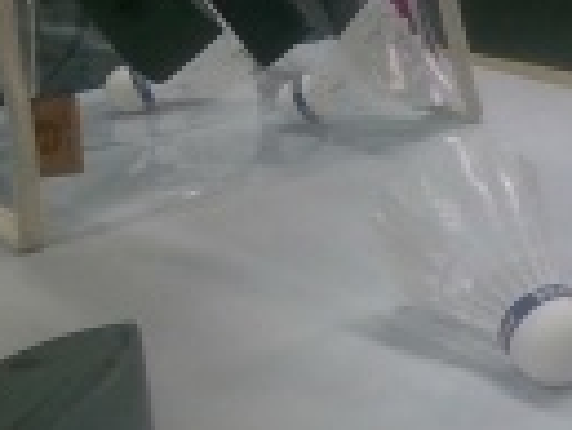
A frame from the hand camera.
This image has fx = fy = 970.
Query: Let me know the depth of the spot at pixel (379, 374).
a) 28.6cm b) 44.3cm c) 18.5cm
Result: a
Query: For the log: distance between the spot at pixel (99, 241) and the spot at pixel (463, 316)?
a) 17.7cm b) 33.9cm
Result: a
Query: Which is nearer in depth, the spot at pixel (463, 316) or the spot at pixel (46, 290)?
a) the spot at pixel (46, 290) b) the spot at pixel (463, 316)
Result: b
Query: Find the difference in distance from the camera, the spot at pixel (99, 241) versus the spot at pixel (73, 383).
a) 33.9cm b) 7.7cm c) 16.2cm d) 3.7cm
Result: a
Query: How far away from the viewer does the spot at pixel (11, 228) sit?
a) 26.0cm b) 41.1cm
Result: b
